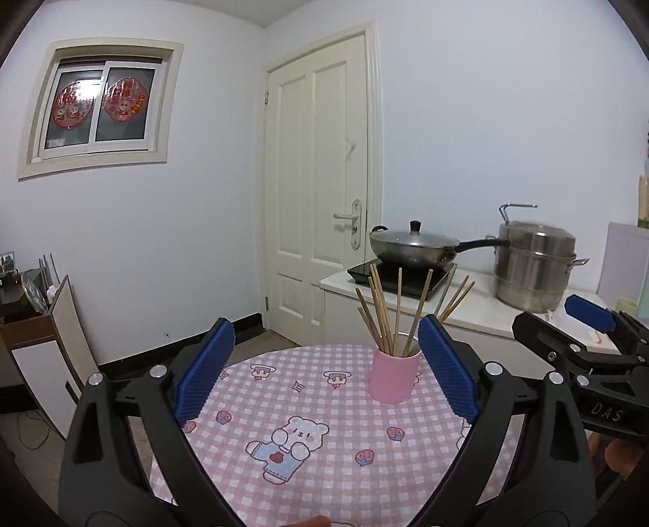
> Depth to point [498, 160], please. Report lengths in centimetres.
It's about 77.0 cm away.
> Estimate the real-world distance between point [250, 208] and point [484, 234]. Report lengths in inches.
I'd say 58.1 in.
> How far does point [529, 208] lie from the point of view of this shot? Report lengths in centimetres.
Depth: 72.0 cm.
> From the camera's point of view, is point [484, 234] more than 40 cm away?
Yep
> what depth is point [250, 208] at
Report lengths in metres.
About 1.725 m.
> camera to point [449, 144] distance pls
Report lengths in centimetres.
Roughly 88.8 cm from the viewpoint.
